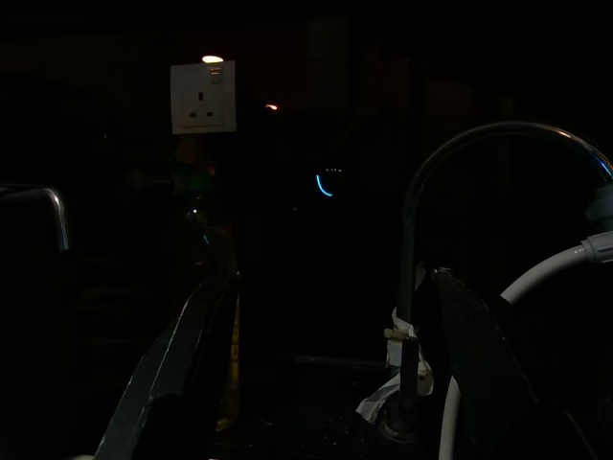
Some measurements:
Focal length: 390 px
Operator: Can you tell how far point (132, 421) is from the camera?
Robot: around 62 millimeters
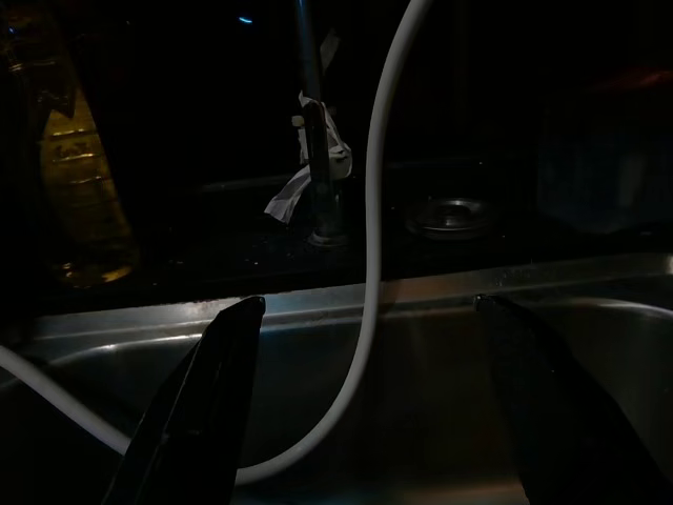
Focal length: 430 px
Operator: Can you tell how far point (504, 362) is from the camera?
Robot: around 94 millimeters
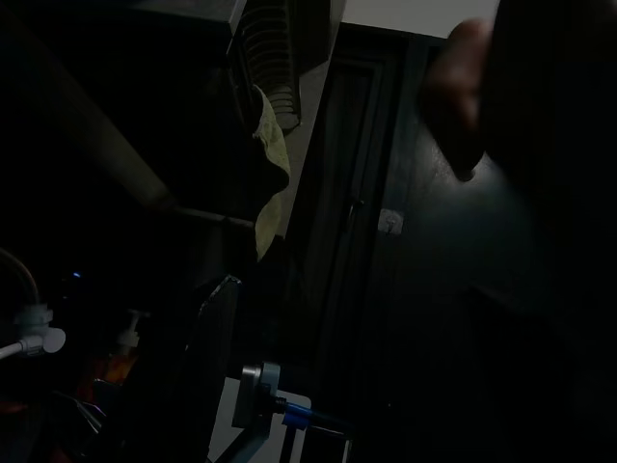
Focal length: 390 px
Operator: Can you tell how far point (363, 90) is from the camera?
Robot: around 999 millimeters
